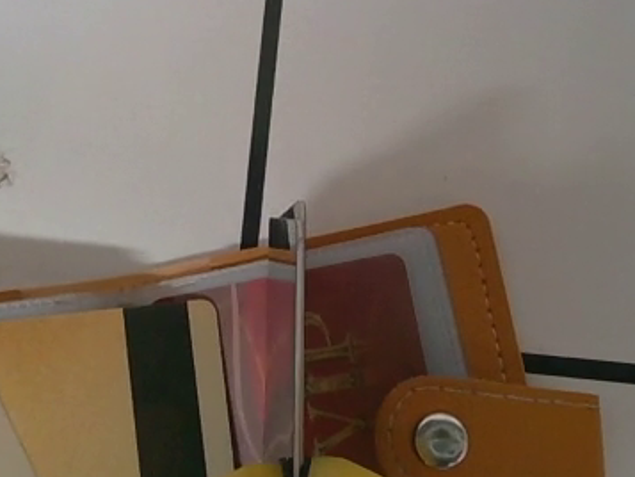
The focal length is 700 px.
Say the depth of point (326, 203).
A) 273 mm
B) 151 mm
B
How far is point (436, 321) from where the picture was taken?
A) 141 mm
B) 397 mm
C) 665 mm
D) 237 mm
A
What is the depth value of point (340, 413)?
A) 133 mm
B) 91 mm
A
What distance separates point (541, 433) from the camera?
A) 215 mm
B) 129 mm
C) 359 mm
B
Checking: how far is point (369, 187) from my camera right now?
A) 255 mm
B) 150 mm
B
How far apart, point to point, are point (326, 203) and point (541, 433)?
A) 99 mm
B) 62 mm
B
